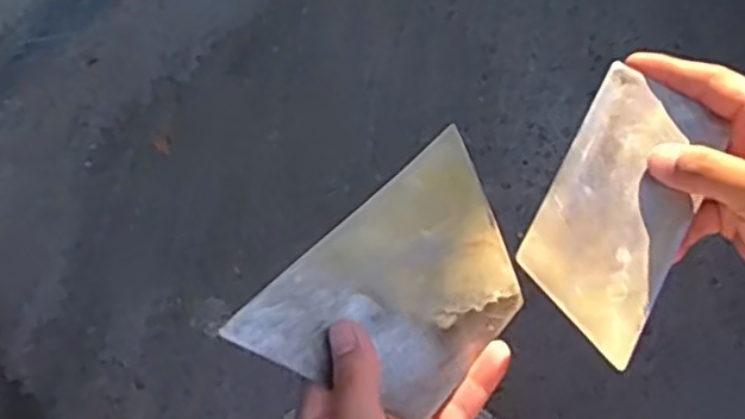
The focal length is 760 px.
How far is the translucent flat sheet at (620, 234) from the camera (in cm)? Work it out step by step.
Edges: (682, 94), (569, 319)
True size ~ 13.1 cm
Size in the image = sqrt((682 - 569)**2 + (319 - 94)**2) = 252 px
Depth = focal length * true size / size in the image = 760 * 13.1 / 252 = 39.5 cm
